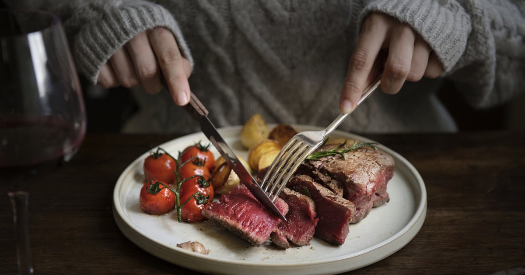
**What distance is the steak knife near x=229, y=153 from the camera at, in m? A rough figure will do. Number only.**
0.59

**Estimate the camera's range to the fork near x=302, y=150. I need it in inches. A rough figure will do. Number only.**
23

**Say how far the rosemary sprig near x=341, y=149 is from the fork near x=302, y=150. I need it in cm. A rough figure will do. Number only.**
5

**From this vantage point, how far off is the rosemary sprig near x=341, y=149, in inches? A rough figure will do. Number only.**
24

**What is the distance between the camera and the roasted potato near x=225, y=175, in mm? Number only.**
629

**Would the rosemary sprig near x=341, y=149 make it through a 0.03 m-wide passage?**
Yes.

